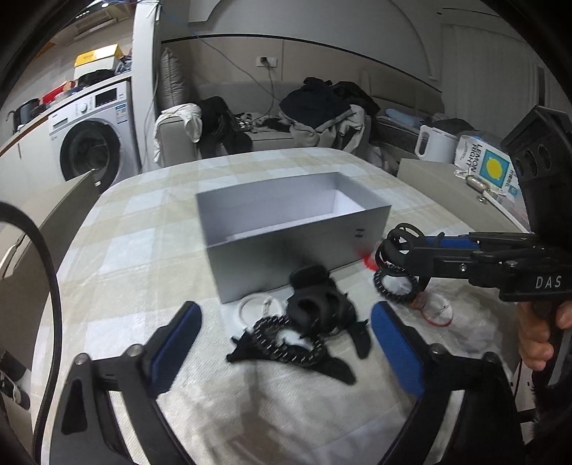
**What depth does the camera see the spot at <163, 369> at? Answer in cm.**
6.4 centimetres

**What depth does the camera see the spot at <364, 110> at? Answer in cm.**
123.8 centimetres

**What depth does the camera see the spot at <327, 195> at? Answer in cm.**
28.3 centimetres

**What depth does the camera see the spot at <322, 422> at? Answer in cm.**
10.7 centimetres

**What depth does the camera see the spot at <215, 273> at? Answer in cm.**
15.9 centimetres

